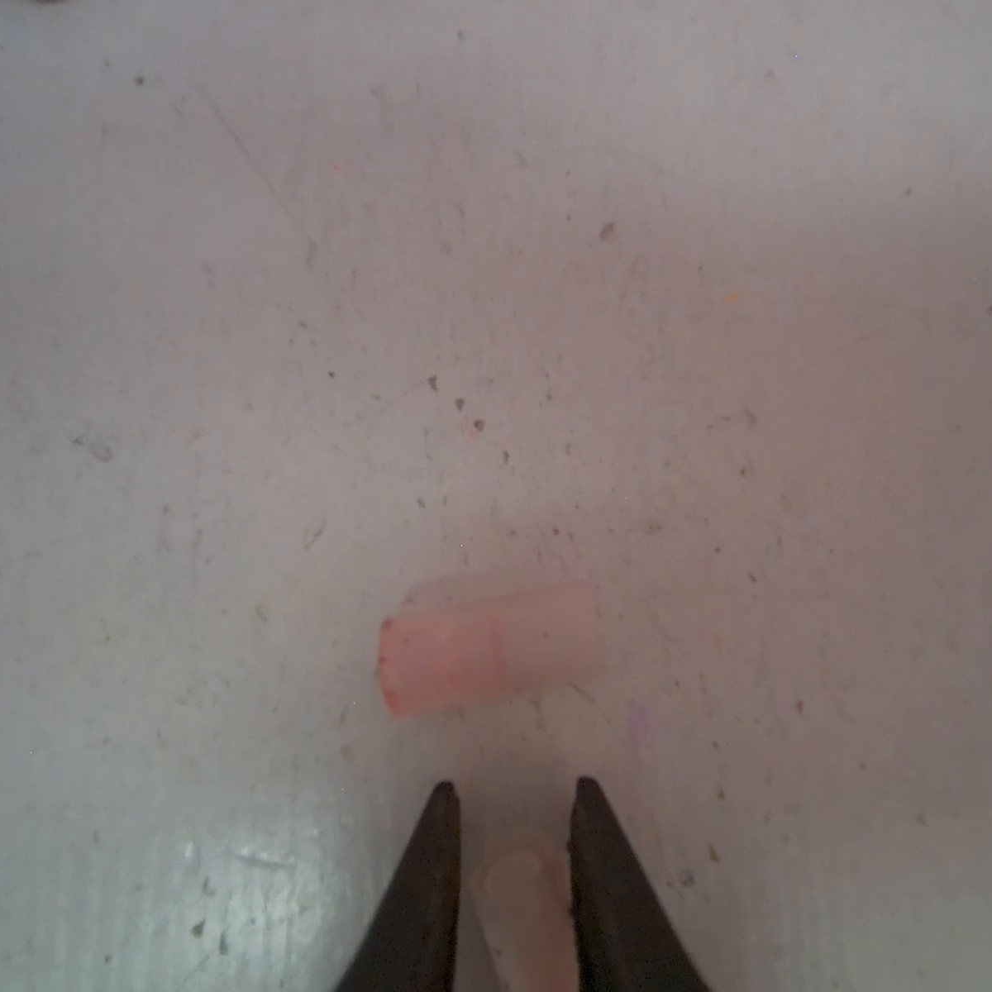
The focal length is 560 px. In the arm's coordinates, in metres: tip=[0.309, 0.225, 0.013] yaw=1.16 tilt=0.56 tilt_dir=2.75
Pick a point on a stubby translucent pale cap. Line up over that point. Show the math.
Stubby translucent pale cap: pixel (520, 903)
Spot straight below the gripper: (501, 800)
Gap right in the picture: about 0.003 m
Gap up in the picture: about -0.016 m
Picture right, in the arm's axes = (cos(yaw), sin(yaw)) = (cos(1.16), sin(1.16)) = (0.399, 0.917)
Picture up, in the arm's axes = (-sin(yaw), cos(yaw)) = (-0.917, 0.399)
Move = gap right * picture right + gap up * picture up = 0.003 * (0.399, 0.917) + (-0.016) * (-0.917, 0.399) = (0.016, -0.004) m
New position = tip + move = (0.309, 0.225) + (0.016, -0.004) = (0.325, 0.221) m
Length of the move = sqrt(0.016^2 + (-0.004)^2) = 0.016 m
Lined up before moving (within 0.02 m)? 0.016 < 0.02, so yes
